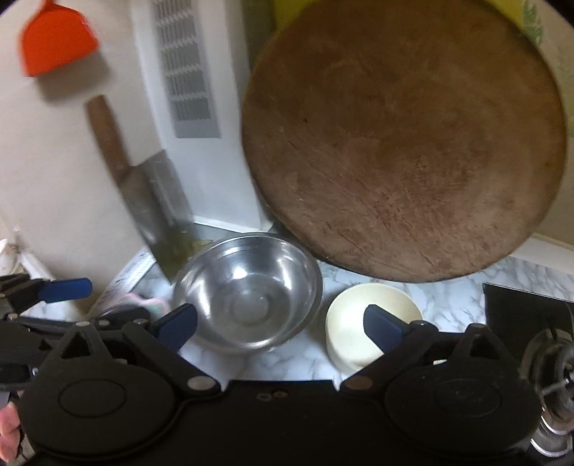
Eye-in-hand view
[request] Camera-to-point <145, 185> range (cm)?
[reply] approximately 31.9 cm
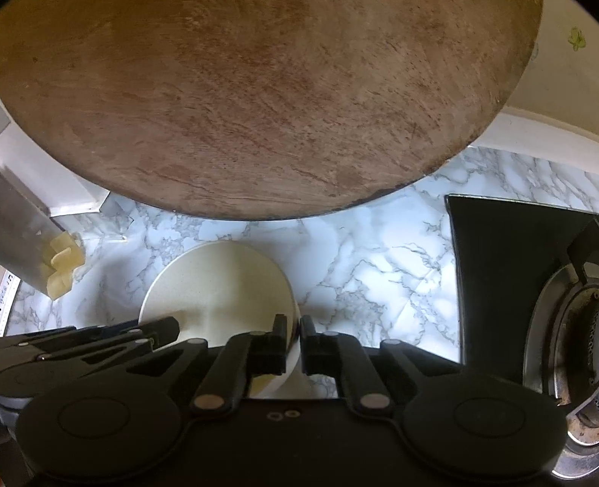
[request] Camera-to-point <447, 451> range (cm)?
[reply] approximately 3.6 cm
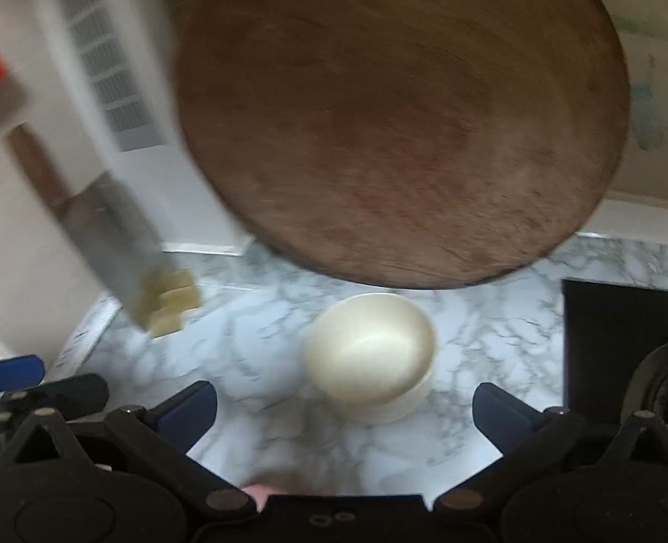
[request] Camera-to-point <88, 339> range (cm)?
[reply] approximately 39.9 cm
